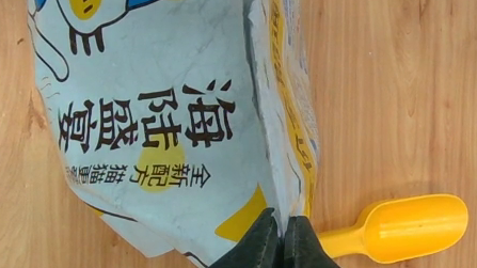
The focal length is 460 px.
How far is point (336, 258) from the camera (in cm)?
45.7
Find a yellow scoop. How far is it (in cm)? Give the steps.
Position in the image: (403, 229)
Edge pixels: (388, 201), (400, 260)
Apparent span = sqrt((400 - 388)^2 + (260 - 201)^2) = 60 px
True span: about 5.9 cm
Depth = focal length * true span / apparent span = 460 * 5.9 / 60 = 45.2 cm
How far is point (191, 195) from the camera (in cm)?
17.2
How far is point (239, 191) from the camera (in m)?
0.16
